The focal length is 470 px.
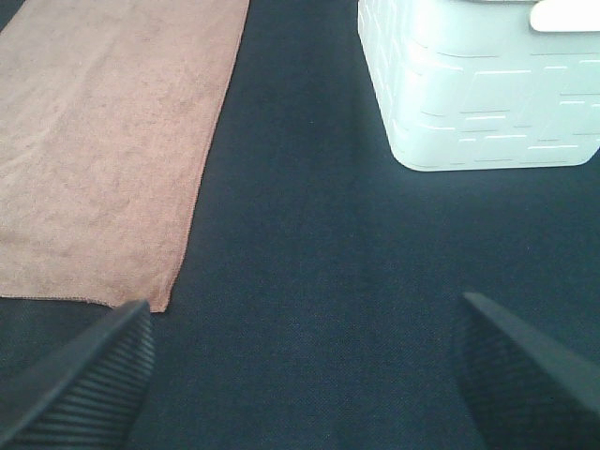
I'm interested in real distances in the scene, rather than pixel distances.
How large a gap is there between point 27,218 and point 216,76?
0.871 ft

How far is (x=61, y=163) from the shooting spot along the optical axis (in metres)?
0.473

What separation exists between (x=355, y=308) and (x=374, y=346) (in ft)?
0.110

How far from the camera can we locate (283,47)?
0.617m

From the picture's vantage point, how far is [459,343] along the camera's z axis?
117mm

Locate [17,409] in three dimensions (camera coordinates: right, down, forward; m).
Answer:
(-0.043, 0.030, 0.071)

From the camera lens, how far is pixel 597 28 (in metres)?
0.338

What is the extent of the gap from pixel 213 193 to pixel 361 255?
6.10 inches

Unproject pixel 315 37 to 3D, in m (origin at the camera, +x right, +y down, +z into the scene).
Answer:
(0.021, -0.231, 0.633)

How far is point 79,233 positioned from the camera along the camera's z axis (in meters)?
0.420

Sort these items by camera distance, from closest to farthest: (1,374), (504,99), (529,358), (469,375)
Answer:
1. (529,358)
2. (469,375)
3. (1,374)
4. (504,99)

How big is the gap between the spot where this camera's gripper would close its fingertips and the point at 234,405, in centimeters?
24.2

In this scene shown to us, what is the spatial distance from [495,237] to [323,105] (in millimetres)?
239

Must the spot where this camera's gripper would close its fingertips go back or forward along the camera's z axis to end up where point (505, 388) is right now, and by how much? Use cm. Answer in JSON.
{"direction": "back", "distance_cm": 2.5}

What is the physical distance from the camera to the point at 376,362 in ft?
1.163

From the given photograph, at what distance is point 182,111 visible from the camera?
53.1 cm

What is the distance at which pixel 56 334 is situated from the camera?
0.362 metres

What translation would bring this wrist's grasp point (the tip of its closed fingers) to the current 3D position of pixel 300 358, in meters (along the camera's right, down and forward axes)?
(0.000, 0.082, 0.235)

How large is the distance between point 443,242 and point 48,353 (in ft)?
1.099

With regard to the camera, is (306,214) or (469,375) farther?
(306,214)

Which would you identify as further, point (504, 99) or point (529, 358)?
point (504, 99)

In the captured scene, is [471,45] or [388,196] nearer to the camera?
[471,45]

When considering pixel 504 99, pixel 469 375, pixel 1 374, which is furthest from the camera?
pixel 504 99

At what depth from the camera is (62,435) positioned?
7.6cm

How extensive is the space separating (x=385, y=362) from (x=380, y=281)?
2.74 inches

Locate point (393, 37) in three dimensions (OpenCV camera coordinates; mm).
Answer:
(89, -164, 451)

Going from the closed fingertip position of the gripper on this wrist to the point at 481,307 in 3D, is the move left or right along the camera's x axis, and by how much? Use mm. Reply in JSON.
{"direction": "right", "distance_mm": 40}
